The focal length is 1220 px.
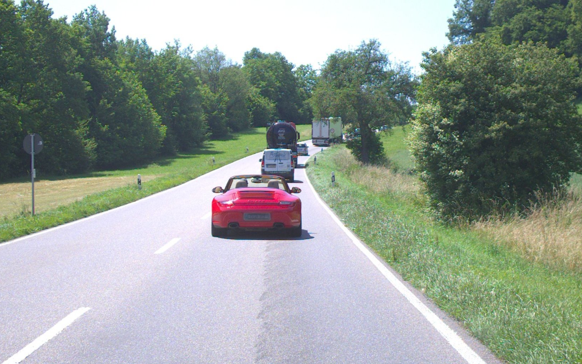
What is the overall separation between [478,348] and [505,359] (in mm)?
672

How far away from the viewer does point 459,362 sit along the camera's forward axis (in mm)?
9585

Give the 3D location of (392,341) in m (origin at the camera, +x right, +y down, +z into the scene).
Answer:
(0.88, 1.38, 10.56)

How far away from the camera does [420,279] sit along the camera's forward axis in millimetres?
15917

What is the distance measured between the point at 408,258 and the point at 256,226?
5324 millimetres

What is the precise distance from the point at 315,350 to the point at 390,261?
29.5 ft

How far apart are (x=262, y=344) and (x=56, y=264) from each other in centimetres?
911

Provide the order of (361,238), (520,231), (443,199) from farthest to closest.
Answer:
(443,199) > (520,231) > (361,238)

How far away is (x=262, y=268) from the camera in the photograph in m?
17.9

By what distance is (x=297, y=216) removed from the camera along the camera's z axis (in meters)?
23.3

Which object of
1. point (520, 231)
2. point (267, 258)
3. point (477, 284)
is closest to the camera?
point (477, 284)

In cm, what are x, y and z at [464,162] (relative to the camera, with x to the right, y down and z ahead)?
(484, -53, 3391)

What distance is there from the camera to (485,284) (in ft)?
44.8

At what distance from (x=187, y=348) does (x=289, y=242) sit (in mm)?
13227

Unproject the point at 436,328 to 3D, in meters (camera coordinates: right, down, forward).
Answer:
(1.37, 1.37, 11.50)

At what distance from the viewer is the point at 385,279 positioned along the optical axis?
1633 cm

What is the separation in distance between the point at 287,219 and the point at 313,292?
8.71 metres

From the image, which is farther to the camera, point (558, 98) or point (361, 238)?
point (558, 98)

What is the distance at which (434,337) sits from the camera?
10906mm

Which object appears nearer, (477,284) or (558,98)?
(477,284)

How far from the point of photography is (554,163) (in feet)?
114

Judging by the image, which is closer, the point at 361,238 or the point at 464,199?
the point at 361,238

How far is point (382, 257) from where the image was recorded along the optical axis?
20.0 m
